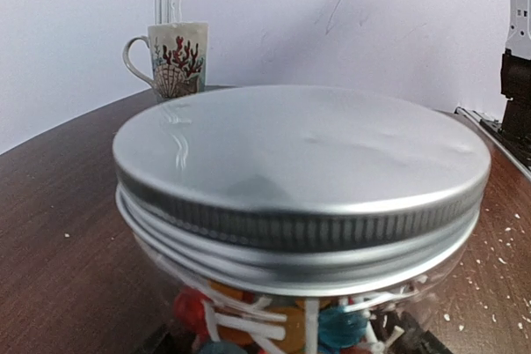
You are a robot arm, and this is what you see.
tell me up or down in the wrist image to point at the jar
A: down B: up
B
